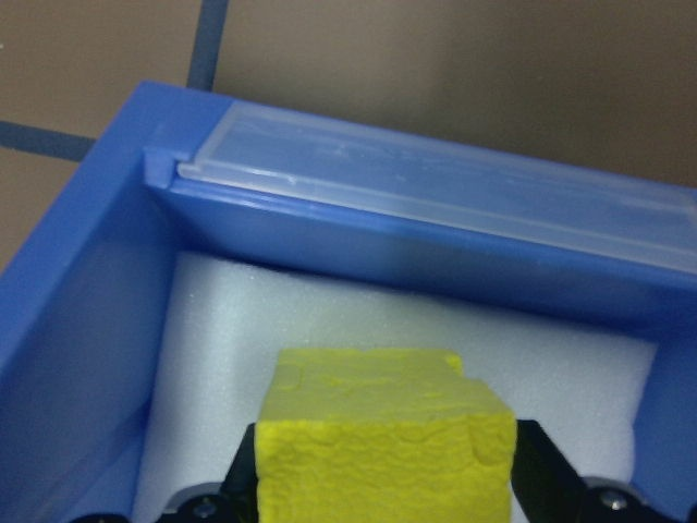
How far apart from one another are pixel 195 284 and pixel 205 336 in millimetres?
18

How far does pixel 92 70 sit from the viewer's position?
0.200 meters

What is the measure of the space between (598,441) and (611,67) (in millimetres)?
149

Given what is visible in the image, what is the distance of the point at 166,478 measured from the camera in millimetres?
179

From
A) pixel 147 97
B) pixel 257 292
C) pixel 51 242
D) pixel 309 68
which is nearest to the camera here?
pixel 51 242

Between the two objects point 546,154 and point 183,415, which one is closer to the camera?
point 183,415

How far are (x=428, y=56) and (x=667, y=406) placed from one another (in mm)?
159

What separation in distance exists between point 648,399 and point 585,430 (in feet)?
0.083

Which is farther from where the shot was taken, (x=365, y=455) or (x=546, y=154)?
(x=546, y=154)

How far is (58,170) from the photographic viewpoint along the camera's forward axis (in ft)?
0.665

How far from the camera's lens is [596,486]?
11.2 cm

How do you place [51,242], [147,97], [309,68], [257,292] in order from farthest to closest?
[309,68] > [257,292] > [147,97] > [51,242]

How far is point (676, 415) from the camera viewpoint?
0.173 m

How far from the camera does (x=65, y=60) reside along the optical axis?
0.199 metres

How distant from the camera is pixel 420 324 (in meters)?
0.181

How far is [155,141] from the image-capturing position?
0.447ft

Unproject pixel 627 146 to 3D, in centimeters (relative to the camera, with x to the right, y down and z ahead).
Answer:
(11.4, -4.8, 20.9)

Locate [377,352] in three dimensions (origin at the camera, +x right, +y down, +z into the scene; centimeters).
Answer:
(0.9, 3.2, 17.8)

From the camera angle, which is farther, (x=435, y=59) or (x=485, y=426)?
(x=435, y=59)

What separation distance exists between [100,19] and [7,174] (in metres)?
0.073

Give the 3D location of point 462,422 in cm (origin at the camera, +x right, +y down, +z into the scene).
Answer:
(2.6, 3.9, 12.1)

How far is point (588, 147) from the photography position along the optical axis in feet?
0.688

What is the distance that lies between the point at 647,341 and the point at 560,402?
0.039 m
